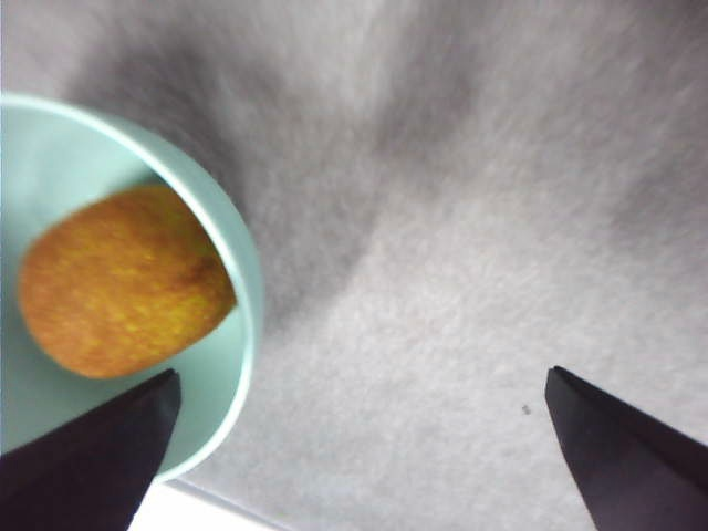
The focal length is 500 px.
Still short of the bowl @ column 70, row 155 after the jaws advance 10 centimeters straight ahead? Return a boolean.
False

pointing at the bowl: required horizontal and vertical move
Answer in a sentence.
To line the gripper up with the bowl, it should move 9.8 centimeters to the left and 4.6 centimeters up.

